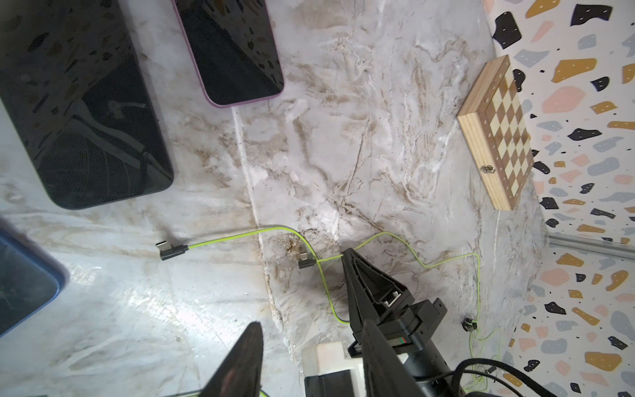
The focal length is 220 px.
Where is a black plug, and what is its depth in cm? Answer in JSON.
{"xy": [168, 251], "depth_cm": 17.8}
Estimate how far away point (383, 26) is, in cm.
26.2
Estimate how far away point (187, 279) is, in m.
0.194
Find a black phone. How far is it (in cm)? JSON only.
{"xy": [228, 33], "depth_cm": 18.0}
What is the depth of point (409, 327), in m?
0.193
